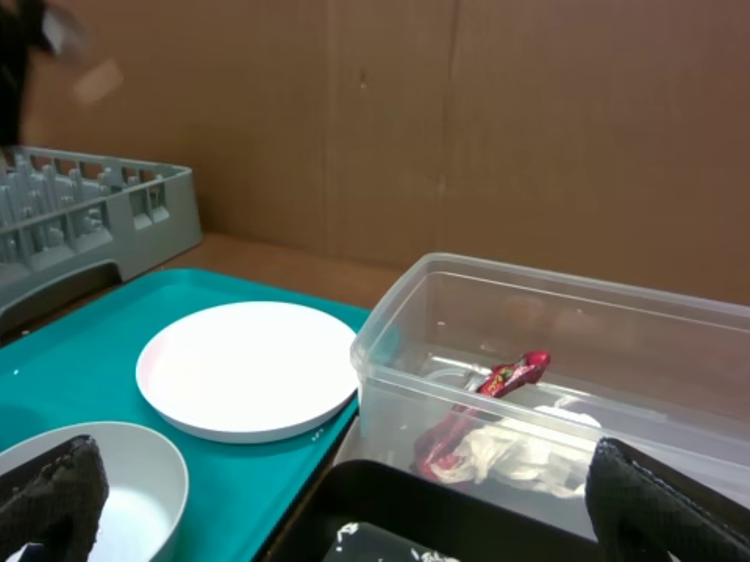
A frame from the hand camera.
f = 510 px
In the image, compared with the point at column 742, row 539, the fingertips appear higher.
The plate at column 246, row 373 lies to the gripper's left.
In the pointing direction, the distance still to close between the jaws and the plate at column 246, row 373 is 278 mm.
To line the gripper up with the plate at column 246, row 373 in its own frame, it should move 83 mm to the left and 175 mm down.
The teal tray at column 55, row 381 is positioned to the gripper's left.
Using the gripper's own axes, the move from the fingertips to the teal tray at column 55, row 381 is 239 mm to the left, 177 mm down and 268 mm forward.
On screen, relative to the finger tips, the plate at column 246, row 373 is higher.
